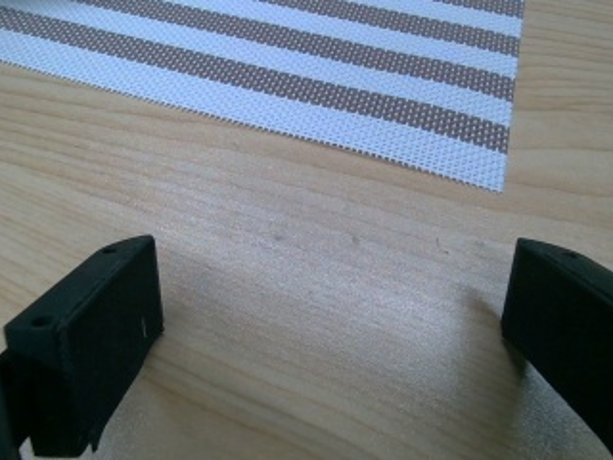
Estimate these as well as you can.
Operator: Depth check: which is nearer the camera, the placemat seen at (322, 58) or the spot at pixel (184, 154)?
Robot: the spot at pixel (184, 154)
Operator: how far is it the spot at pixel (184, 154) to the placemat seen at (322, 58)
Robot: 6.0 centimetres
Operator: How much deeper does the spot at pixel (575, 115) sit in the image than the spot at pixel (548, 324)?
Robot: 5.9 centimetres
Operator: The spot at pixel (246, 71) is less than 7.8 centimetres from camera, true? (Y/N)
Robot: N
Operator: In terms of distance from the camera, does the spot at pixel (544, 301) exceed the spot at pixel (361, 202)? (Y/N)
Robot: N
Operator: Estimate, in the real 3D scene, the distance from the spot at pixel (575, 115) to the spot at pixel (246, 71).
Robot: 10.9 centimetres
